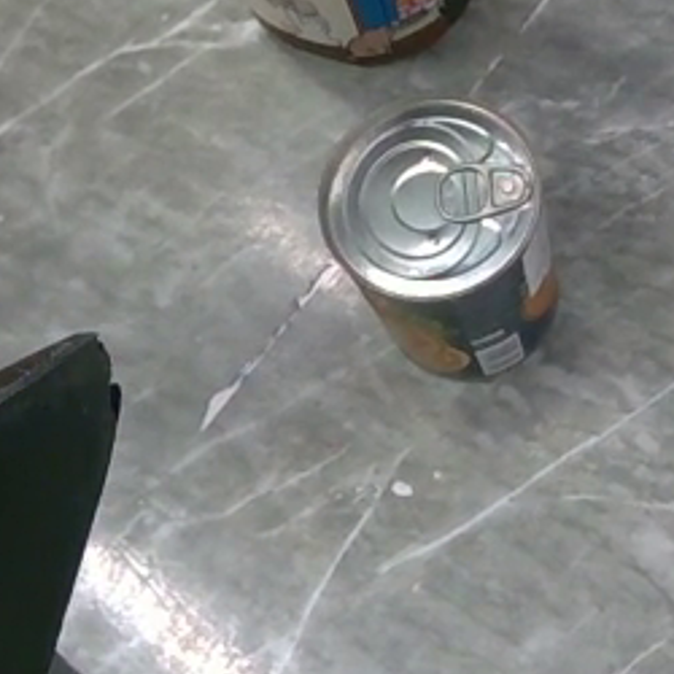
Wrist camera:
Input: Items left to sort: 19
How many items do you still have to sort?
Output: I still have 19 items to sort.
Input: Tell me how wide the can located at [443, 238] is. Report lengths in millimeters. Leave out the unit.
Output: 67
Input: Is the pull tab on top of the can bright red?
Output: No, it's silver.
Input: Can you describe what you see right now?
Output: A can with a pull-tab lid stands on a grey, white-veined marble-look surface, with part of another container at the top edge and a dark gripper part at the left.
